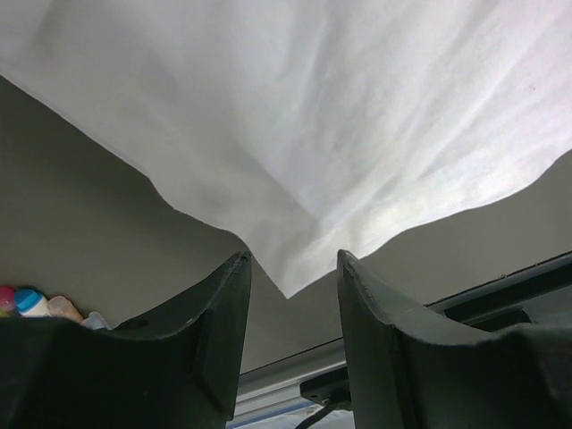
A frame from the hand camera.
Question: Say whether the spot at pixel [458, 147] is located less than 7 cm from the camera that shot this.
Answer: Nope.

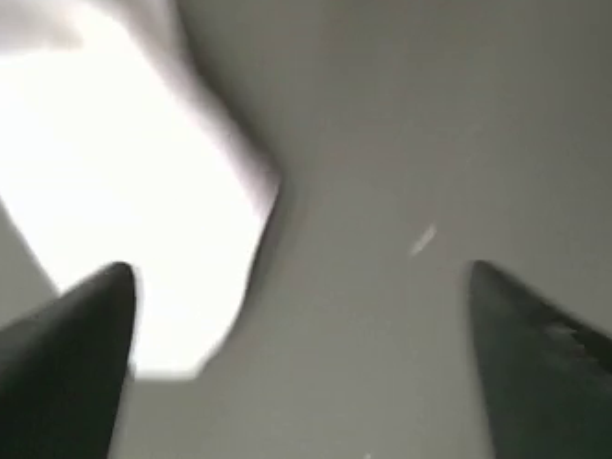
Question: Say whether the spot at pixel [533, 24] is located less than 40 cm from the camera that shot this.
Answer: Yep.

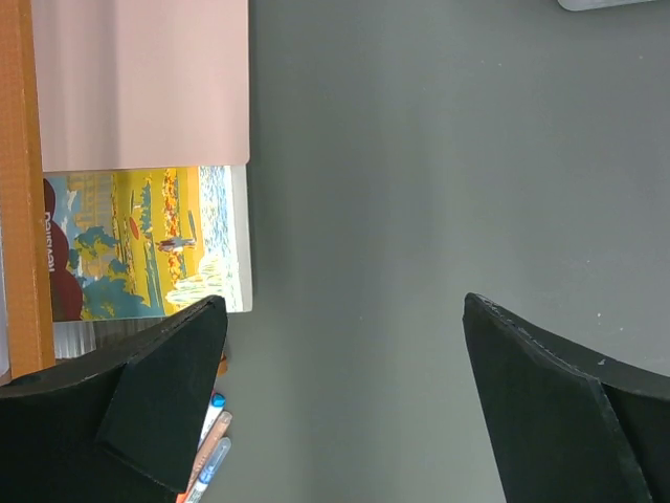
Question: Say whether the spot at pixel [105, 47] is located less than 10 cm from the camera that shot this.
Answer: Nope.

